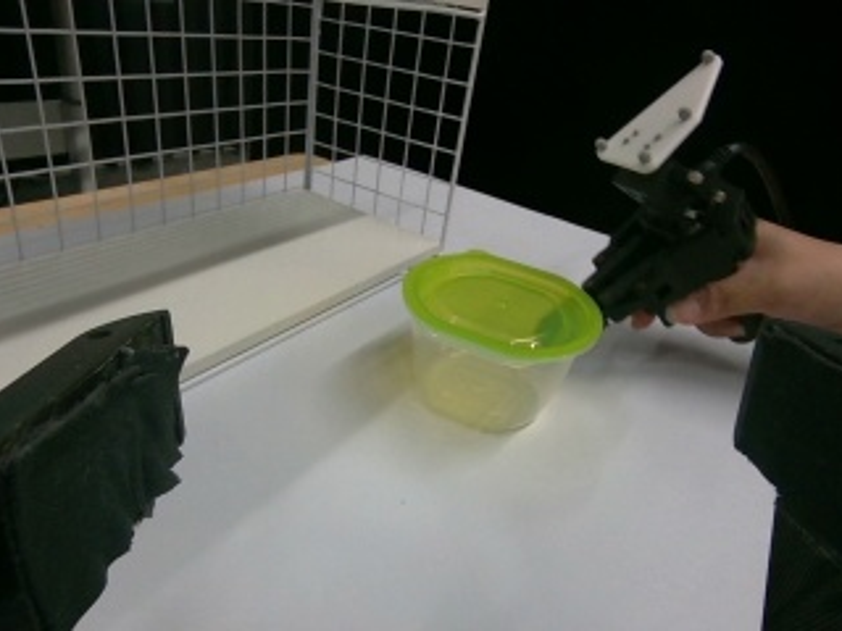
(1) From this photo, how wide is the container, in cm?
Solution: 8.1
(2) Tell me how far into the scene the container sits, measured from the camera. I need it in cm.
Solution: 32.8
